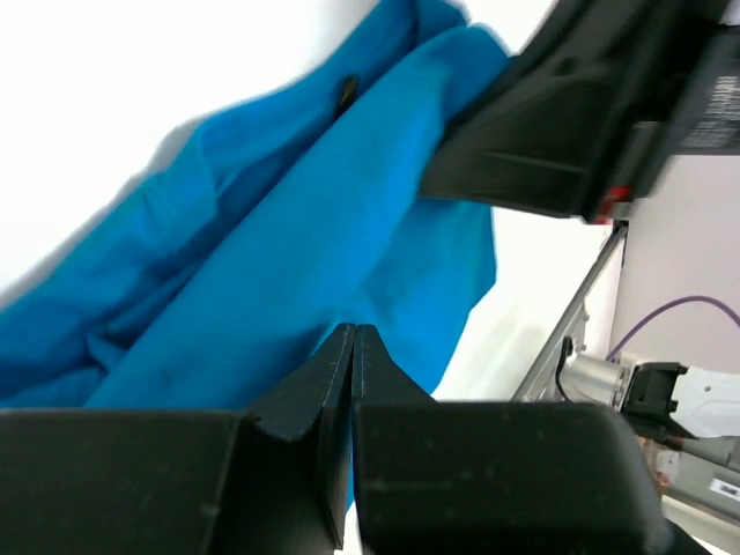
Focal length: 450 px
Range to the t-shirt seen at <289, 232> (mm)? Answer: Around 158 mm
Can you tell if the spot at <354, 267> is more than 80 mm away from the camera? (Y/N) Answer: Y
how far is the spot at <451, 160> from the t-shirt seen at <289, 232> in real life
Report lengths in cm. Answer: Around 8.3 cm
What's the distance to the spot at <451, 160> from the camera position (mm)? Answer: Around 198 mm
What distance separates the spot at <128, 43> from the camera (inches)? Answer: Around 5.0 in
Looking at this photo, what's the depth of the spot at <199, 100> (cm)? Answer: Around 14.8 cm
